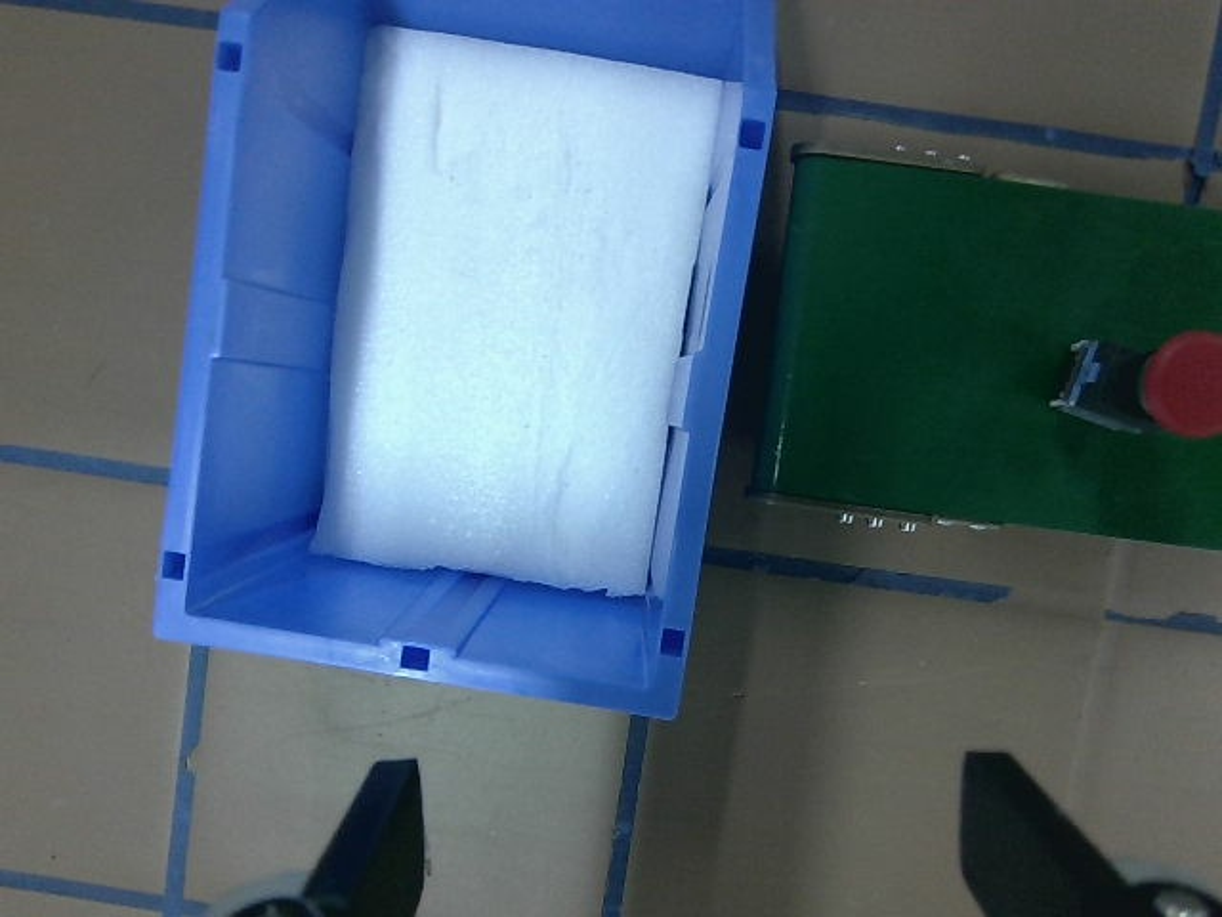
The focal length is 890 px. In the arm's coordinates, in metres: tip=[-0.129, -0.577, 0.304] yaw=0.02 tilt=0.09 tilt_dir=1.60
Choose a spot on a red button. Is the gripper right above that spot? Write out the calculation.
Red button: pixel (1180, 383)
Where the gripper would land: (652, 593)
Error right in the image ~ 0.191 m
Error up in the image ~ 0.077 m
Image right, in the arm's axes = (cos(yaw), sin(yaw)) = (cos(0.02), sin(0.02)) = (1.000, 0.020)
Image up, in the arm's axes = (-sin(yaw), cos(yaw)) = (-0.020, 1.000)
Move = error right * image right + error up * image up = 0.191 * (1.000, 0.020) + 0.077 * (-0.020, 1.000) = (0.189, 0.081) m
New position = tip + move = (-0.129, -0.577) + (0.189, 0.081) = (0.060, -0.496) m
Length of the move = sqrt(0.189**2 + 0.081**2) = 0.206 m
Lined up (within 0.02 m)? 0.206 >= 0.02, so no
